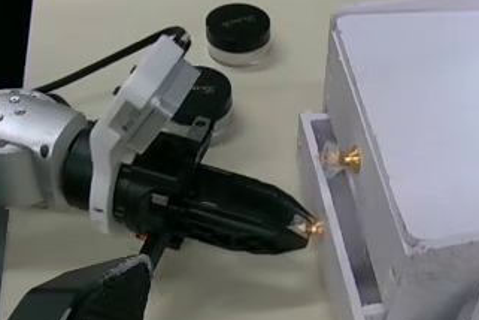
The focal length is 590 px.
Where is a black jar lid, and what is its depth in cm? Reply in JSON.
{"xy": [239, 27], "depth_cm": 46.1}
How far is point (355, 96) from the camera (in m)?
0.287
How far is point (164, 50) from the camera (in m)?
0.283
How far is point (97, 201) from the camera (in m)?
0.305
